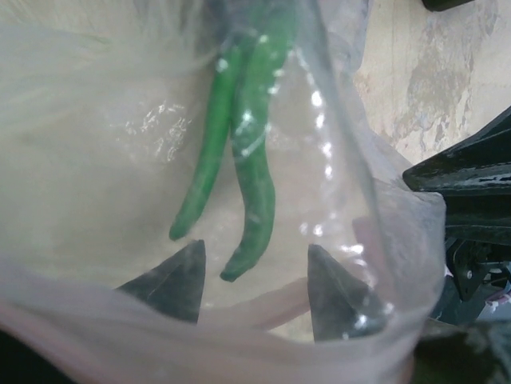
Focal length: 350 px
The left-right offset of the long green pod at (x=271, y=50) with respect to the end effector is 0.7cm to the right.
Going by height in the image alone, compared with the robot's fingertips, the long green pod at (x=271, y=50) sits higher.
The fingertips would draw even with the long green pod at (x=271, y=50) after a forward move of 15.0cm.
